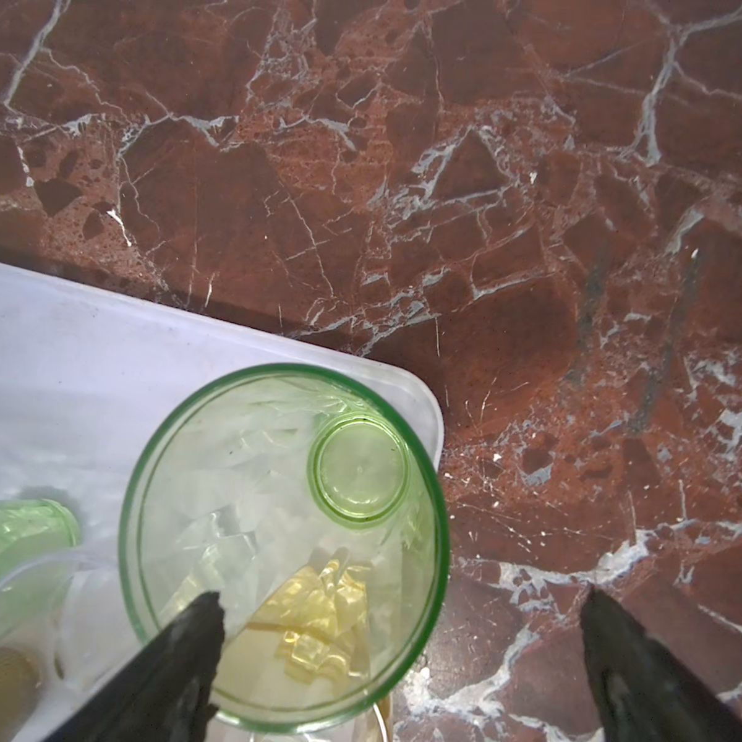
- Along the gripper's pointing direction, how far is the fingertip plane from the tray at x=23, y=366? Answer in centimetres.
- Roughly 16.9 cm ahead of the tips.
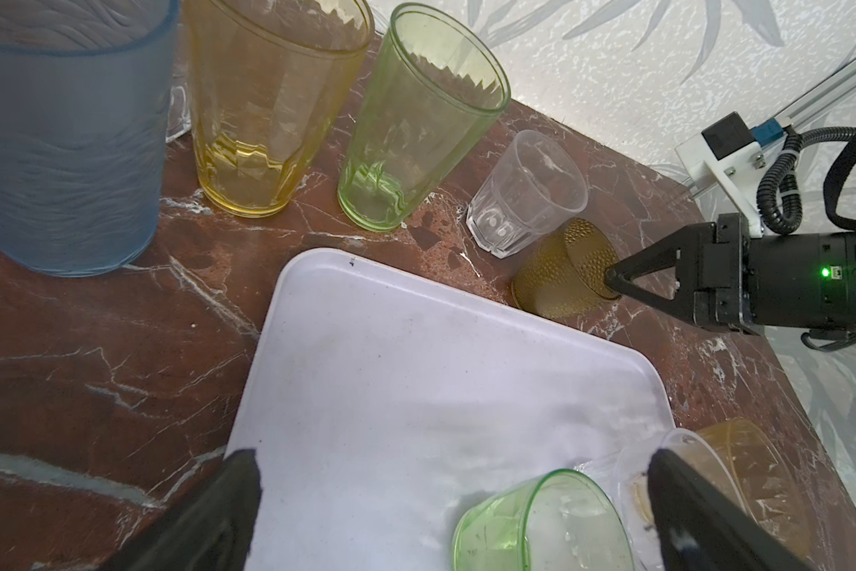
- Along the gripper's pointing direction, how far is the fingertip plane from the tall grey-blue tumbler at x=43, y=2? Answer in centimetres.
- Roughly 12.1 cm ahead of the tips.
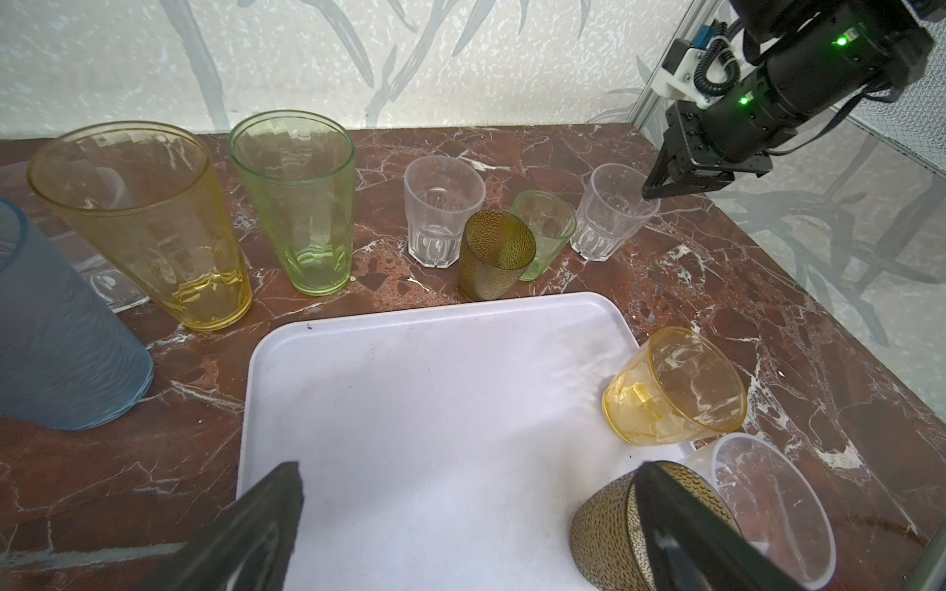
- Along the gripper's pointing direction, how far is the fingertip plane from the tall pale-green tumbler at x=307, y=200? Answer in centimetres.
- Roughly 17.6 cm ahead of the tips.
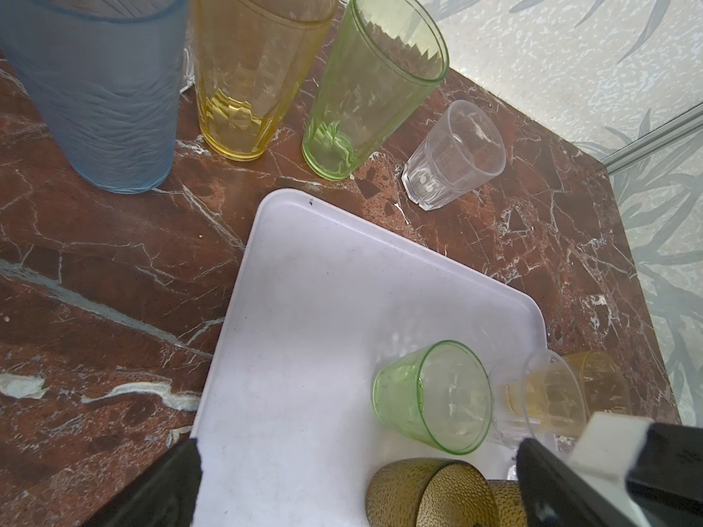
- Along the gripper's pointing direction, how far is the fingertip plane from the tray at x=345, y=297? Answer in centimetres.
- Roughly 19.5 cm ahead of the tips.
